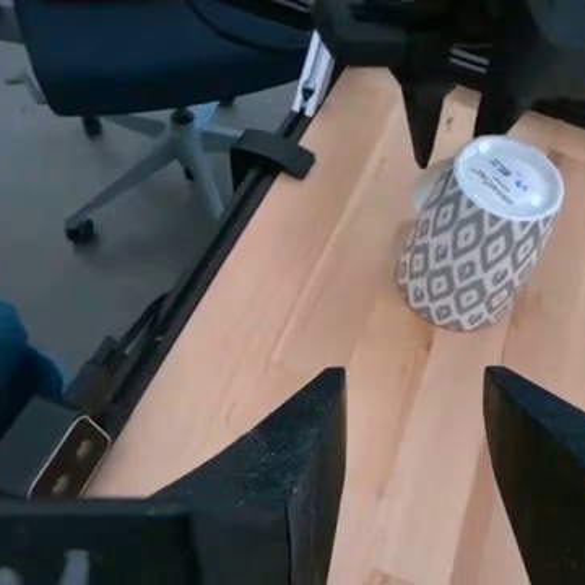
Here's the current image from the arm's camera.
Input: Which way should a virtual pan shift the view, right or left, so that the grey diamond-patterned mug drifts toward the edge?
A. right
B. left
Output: B.
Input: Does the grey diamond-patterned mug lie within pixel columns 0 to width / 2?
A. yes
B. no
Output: B.
